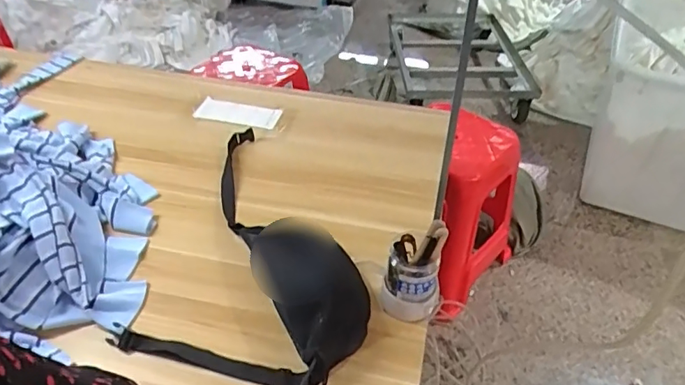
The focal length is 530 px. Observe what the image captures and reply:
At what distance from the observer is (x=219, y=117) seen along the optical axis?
1.179 meters

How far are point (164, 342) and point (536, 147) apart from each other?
1.909m

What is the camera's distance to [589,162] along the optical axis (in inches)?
79.15

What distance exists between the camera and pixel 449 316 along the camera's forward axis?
158.8cm

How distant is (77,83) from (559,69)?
2063 mm

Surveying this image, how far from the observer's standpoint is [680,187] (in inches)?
70.49

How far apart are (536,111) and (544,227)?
72.9 cm

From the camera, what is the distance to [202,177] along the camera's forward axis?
3.353 feet

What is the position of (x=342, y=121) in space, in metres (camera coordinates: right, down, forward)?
(0.001, -0.151, 1.109)

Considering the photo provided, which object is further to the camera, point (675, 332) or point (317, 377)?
point (675, 332)

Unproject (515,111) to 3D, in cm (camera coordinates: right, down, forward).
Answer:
(77.9, -36.5, 236.8)

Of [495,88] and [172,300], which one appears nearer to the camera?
[172,300]

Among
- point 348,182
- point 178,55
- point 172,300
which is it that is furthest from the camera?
point 178,55

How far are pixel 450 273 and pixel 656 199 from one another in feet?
2.993

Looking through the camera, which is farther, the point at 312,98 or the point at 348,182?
the point at 312,98

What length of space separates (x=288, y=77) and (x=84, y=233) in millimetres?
1070

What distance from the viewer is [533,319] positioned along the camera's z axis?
1621 millimetres

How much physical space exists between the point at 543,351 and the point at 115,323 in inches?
48.84

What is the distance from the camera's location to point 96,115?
111.5cm

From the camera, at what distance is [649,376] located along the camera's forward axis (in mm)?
1477

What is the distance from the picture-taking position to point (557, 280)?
1.727 metres

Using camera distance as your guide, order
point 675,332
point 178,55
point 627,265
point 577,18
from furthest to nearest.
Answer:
point 178,55 → point 577,18 → point 627,265 → point 675,332

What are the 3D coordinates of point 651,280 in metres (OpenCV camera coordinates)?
(1.017, 0.290, 1.732)
